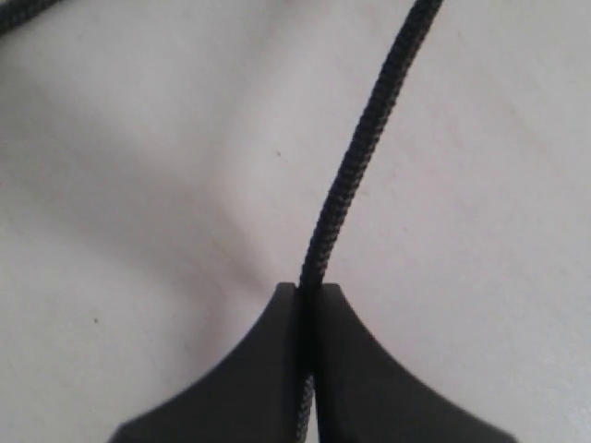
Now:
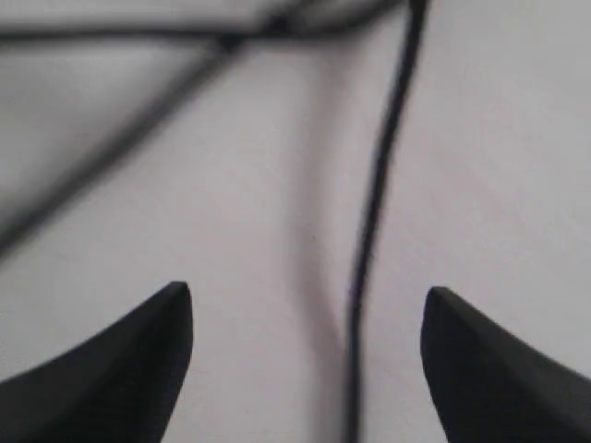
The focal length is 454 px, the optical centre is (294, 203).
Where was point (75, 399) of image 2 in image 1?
on the gripper
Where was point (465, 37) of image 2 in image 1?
out of view
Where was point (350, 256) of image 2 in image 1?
[316, 195]
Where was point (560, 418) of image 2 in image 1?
on the gripper
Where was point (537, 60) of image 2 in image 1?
out of view
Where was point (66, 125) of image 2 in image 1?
out of view
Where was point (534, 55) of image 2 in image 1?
out of view
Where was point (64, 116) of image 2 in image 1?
out of view
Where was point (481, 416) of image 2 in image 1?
on the gripper
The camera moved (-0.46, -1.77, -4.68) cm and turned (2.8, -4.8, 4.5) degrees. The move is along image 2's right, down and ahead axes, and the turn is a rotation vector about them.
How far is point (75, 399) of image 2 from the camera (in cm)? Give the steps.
In image 1: it moves with the camera, so can't triangulate
Estimated depth ≈ 6.4 cm
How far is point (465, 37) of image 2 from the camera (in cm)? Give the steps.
In image 1: out of view, so can't triangulate
Estimated depth ≈ 17.3 cm
